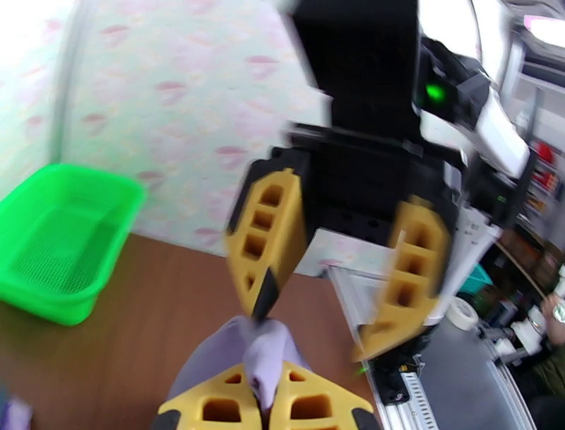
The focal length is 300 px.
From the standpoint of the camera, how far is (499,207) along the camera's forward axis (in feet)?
1.046

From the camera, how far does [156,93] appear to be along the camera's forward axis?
0.527 metres

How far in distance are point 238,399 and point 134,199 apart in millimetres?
564

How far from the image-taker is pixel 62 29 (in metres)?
0.368

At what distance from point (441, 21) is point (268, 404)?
773 millimetres

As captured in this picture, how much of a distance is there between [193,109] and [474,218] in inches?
21.29

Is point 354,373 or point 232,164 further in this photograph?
point 232,164

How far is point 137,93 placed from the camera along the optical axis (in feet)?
1.700

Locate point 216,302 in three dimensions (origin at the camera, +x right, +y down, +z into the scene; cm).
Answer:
(-9.5, 14.0, 51.4)

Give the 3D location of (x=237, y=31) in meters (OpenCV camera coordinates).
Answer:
(-0.062, -0.375, 0.488)

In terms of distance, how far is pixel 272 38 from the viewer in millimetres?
503

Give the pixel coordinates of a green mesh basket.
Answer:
(56, 247)

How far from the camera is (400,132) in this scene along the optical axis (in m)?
0.142

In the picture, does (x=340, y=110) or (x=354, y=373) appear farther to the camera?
(x=354, y=373)

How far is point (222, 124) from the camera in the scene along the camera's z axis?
580 millimetres

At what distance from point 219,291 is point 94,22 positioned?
24.46 inches

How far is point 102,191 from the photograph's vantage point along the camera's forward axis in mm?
558

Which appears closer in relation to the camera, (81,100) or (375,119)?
(375,119)
